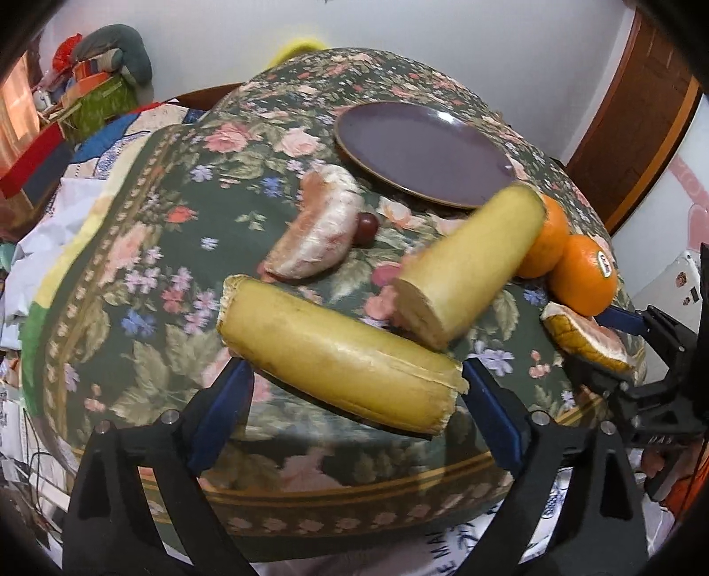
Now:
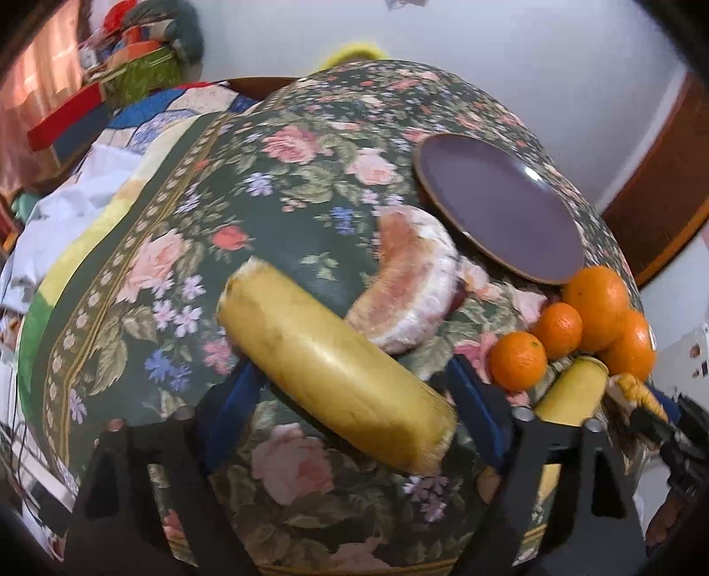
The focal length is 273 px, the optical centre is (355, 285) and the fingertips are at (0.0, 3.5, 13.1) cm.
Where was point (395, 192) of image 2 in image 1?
[318, 158]
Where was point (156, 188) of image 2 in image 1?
[122, 198]
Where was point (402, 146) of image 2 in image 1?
[326, 121]
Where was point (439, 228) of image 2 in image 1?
[342, 172]
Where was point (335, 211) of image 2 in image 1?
[264, 181]
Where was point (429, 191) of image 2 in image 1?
[346, 150]
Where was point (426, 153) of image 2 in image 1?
[346, 122]
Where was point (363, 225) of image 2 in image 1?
[288, 187]
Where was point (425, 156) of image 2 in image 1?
[344, 124]
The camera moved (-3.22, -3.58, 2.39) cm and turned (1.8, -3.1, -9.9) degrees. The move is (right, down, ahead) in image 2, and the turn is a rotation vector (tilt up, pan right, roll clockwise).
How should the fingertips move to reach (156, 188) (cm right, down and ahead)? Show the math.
Same point in image 1: (122, 198)
Lens distortion: too large to triangulate
Estimated depth ≈ 19.5 cm
Right of the camera ≈ -18.9 cm
Down from the camera ≈ -9.2 cm
Offset = (right, down, depth) − fingertips = (-18.9, -9.2, 19.5) − (0.0, 3.5, 13.1) = (-18.9, -12.7, 6.4) cm
Between the fingers? no
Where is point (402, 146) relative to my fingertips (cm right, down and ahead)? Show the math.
Same point in image 1: (326, 121)
Lens distortion: too large to triangulate
Estimated depth ≈ 23.6 cm
Right of the camera ≈ 4.5 cm
Down from the camera ≈ -13.3 cm
Offset = (right, down, depth) − fingertips = (4.5, -13.3, 23.6) − (0.0, 3.5, 13.1) = (4.5, -16.8, 10.5) cm
Between the fingers? no
